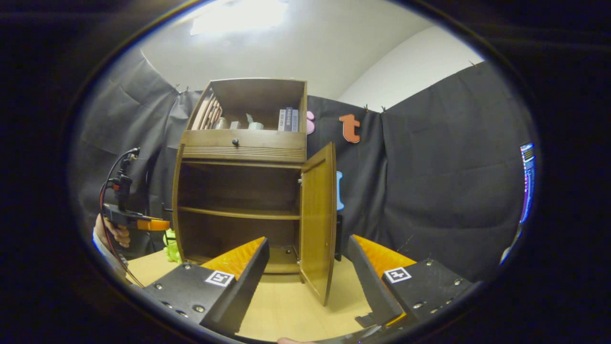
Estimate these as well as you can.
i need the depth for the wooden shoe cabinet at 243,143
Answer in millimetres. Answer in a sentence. From the viewpoint of this photo, the wooden shoe cabinet at 243,143 is 512 mm away.
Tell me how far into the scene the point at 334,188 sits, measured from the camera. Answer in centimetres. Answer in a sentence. Relative to the camera, the point at 334,188 sits at a depth of 30.2 cm.
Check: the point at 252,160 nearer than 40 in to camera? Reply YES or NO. YES
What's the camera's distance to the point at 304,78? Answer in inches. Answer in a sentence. The camera sees the point at 304,78 at a depth of 70.9 in.
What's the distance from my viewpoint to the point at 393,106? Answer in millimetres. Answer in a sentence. From the lens, the point at 393,106 is about 1042 mm away.
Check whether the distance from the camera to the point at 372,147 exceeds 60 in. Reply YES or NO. NO
